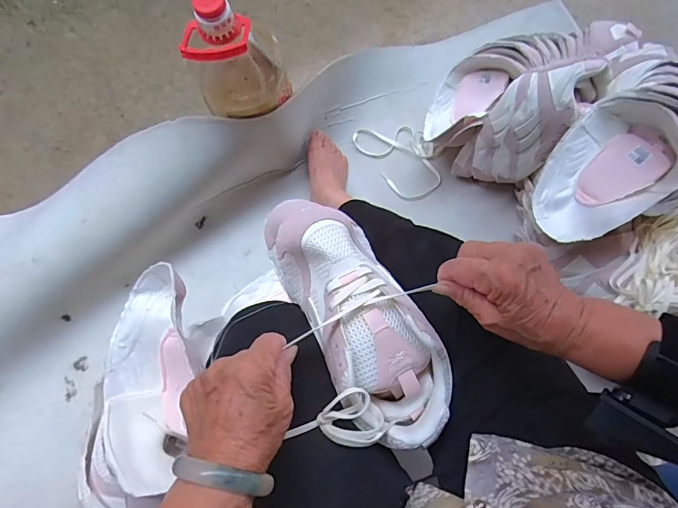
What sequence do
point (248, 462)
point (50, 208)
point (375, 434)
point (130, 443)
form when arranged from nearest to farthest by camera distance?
point (248, 462), point (375, 434), point (130, 443), point (50, 208)

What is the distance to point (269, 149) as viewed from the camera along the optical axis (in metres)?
0.835

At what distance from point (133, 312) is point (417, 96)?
70.0 cm

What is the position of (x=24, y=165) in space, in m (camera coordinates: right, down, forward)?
(-0.645, -0.183, 0.950)

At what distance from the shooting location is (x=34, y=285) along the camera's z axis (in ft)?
2.468

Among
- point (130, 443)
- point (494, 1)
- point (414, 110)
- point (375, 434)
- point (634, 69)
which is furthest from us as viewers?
point (494, 1)

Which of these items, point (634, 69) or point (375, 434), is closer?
point (375, 434)

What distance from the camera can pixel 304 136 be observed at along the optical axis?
86.7 centimetres

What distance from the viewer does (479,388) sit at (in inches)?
15.85

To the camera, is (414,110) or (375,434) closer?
(375,434)

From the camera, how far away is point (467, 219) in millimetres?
840

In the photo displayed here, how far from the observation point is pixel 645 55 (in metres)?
0.668

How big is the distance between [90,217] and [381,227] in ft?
1.606

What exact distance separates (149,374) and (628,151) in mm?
709

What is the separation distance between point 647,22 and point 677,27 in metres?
0.061

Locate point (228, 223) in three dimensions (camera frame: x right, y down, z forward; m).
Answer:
(-0.213, -0.059, 0.874)

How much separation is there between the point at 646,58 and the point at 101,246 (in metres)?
0.930

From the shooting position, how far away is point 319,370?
1.325ft

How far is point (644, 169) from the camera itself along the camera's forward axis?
1.928ft

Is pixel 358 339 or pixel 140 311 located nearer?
pixel 358 339

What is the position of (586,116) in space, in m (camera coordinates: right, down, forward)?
(0.373, -0.206, 0.629)

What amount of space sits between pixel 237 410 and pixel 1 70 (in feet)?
3.755

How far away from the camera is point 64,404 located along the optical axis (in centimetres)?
79.6
